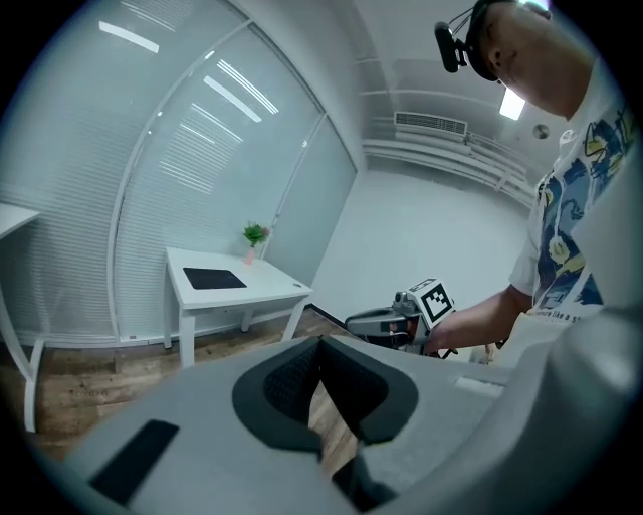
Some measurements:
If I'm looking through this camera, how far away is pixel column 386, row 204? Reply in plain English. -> It's roughly 218 centimeters from the lens.
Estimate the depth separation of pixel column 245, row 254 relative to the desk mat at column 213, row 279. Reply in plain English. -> Around 60 centimeters, I think.
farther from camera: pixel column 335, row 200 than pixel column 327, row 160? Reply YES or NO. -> YES
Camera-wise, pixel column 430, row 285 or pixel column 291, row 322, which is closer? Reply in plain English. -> Pixel column 430, row 285 is in front.
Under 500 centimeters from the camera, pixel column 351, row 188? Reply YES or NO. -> YES
